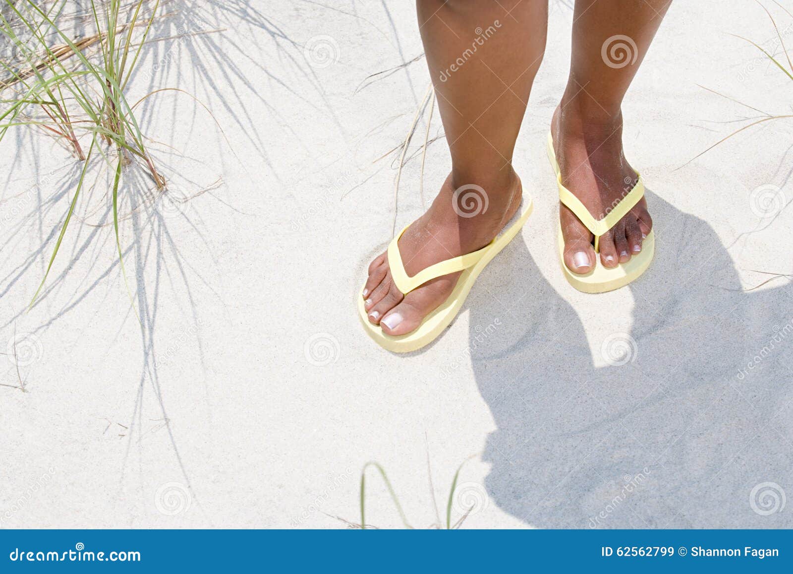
Is the surface at x=336, y=246 out past 2 m from the camera? Yes or no?
Answer:
no
Which one is more in the foreground, the surface at x=265, y=142 or the surface at x=573, y=376? Answer in a sentence.
Answer:
Between the surface at x=265, y=142 and the surface at x=573, y=376, the one that comes first in depth is the surface at x=573, y=376.
The yellow flip flop at x=429, y=274 is how far from the camera? Answer in a sentence.
Answer:
The yellow flip flop at x=429, y=274 is at a depth of 0.926 m.
Tell me how far into the scene the surface at x=593, y=351 sits, measured from the camera. Answer in a sentence.
Answer:
Measured from the camera, the surface at x=593, y=351 is 0.924 m away.
